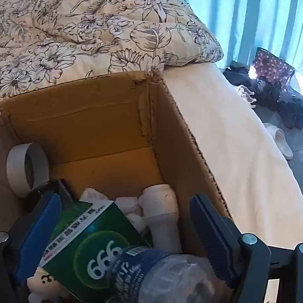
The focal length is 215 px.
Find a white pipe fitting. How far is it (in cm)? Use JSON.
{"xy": [160, 217], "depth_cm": 22.3}
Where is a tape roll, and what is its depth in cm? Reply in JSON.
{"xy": [27, 168], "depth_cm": 26.1}
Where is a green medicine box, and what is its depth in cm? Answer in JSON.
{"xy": [91, 252], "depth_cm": 16.0}
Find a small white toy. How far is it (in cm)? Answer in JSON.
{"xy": [44, 286], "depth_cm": 18.0}
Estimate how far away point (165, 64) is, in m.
0.464
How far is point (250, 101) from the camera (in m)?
1.218
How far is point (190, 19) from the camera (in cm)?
46.8
